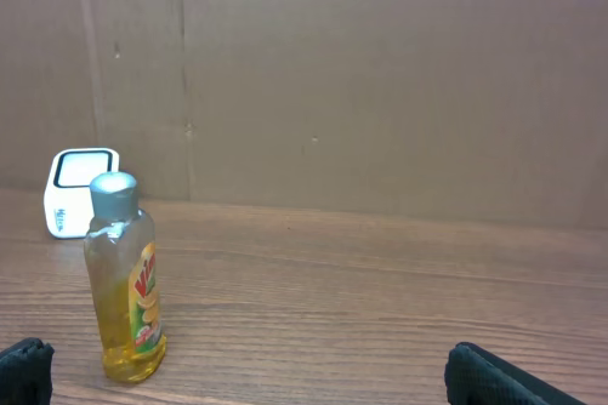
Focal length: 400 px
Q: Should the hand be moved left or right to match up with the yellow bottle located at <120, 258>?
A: left
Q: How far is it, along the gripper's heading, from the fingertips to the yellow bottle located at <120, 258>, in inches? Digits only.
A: 6.5
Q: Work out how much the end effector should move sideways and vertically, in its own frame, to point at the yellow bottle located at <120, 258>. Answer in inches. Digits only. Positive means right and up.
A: (-3.8, -2.8)
